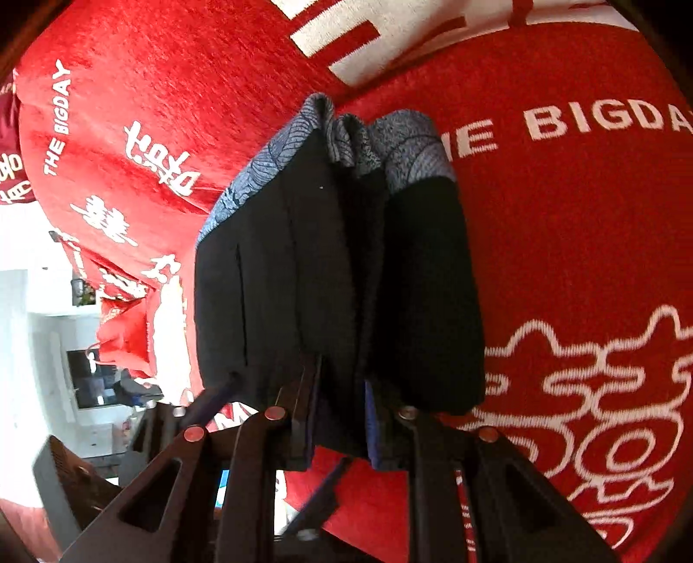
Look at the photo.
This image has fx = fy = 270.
Question: Estimate the real-world distance between the spot located at column 338, row 268 and the surface at column 403, row 82.
Answer: Around 0.163 m, point to point.

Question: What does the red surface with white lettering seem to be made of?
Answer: It seems to be made of a soft woven or knitted fabric.

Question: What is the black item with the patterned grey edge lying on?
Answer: a red cloth with white writing

Question: Depth estimate for the spot located at column 338, row 268, please.
Answer: Roughly 0.118 m.

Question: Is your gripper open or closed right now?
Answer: Your gripper looks closed, or nearly so, pinching part of the dark cloth.

